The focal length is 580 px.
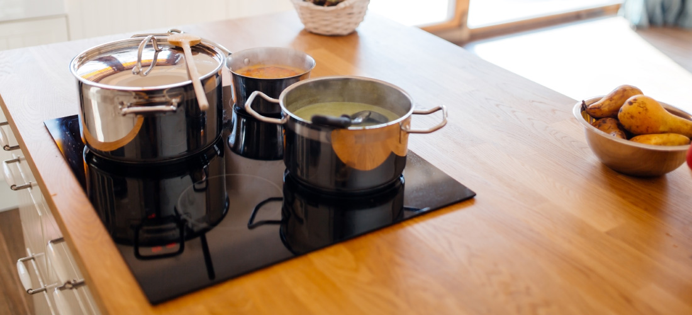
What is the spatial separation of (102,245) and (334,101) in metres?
0.40

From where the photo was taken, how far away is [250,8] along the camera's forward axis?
2.77m

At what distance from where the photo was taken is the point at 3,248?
2.22m

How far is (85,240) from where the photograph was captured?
28.9 inches

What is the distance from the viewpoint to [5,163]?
1320 mm

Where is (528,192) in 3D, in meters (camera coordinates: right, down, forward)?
(0.28, 0.05, 0.88)

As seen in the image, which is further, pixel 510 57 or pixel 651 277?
pixel 510 57

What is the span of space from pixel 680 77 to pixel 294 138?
11.6 ft

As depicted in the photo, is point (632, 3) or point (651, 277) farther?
point (632, 3)

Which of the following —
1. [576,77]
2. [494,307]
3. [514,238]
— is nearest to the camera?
[494,307]

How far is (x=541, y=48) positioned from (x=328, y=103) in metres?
3.39

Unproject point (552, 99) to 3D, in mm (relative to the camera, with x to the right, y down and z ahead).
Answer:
(434, -121, 1217)

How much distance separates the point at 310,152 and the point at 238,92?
13.3 inches

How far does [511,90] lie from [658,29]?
3.83 metres

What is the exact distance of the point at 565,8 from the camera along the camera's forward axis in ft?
14.6

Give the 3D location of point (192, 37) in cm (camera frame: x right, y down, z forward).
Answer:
(-26, -20, 97)

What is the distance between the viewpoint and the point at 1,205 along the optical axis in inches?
95.2

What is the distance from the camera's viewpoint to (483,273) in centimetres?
70

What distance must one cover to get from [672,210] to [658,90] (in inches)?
115

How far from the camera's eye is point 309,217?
0.78 m

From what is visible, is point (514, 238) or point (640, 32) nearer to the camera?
point (514, 238)

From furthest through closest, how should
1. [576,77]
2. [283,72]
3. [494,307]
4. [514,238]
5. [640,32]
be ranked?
[640,32], [576,77], [283,72], [514,238], [494,307]

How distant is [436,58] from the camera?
1.46m
